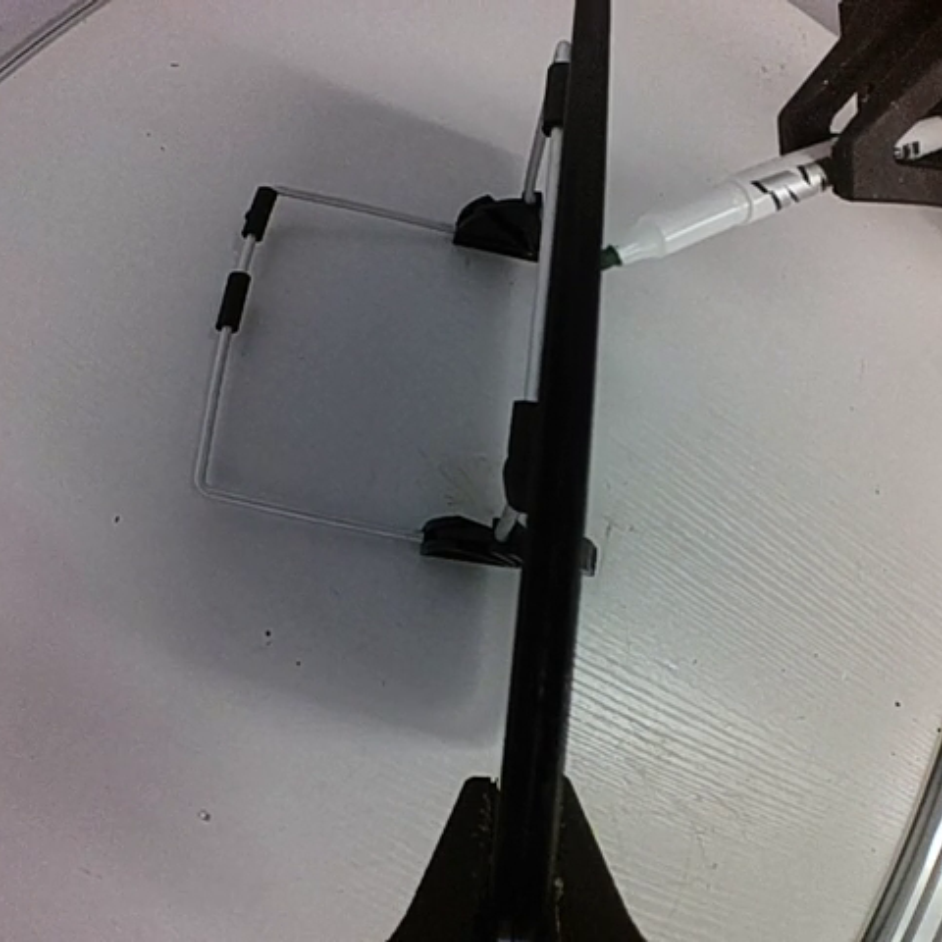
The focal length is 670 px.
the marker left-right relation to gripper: Right
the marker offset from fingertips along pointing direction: 6.7 cm
